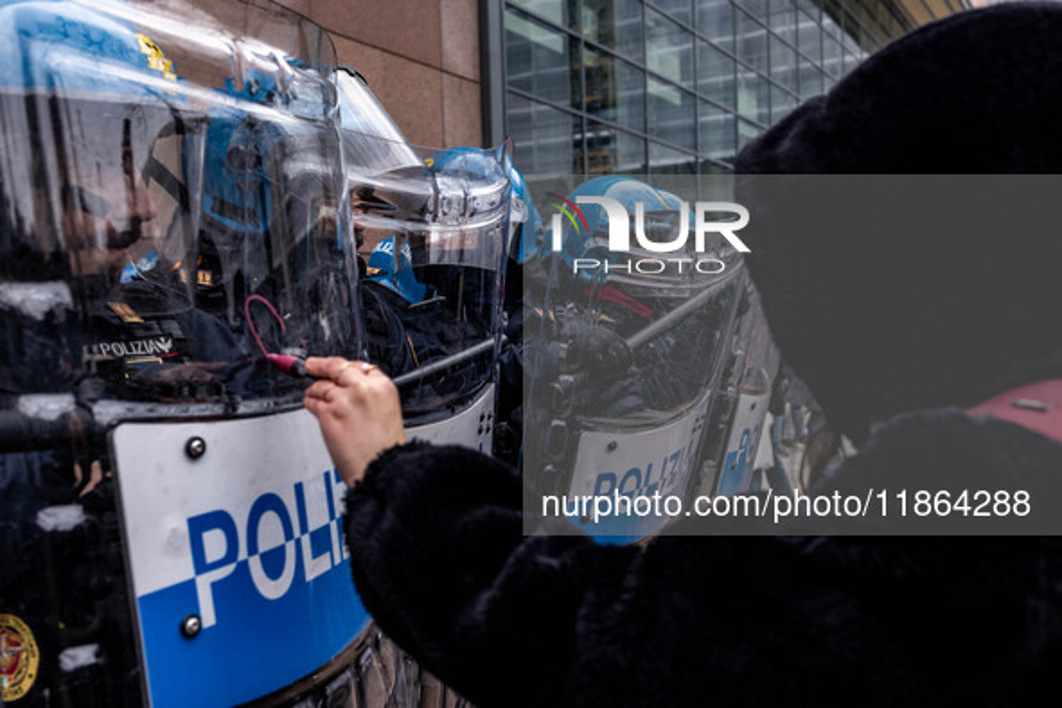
The actual distance between the transparent riot shield at (428, 270) and the spot at pixel (856, 545) is close to 41.7in.
The actual distance between the spot at pixel (883, 482) and the spot at pixel (935, 274) is close to 6.9in.
The depth of the transparent riot shield at (428, 270) is 71.7in.
The range from the camera to the spot at pixel (883, 482) is 35.3in.
The spot at pixel (935, 274) is at a depth of 36.6in.
From the viewpoint of this photo, the spot at pixel (856, 545) is 34.9in away.
The distance from the camera to the spot at pixel (635, 592) is 37.5in.
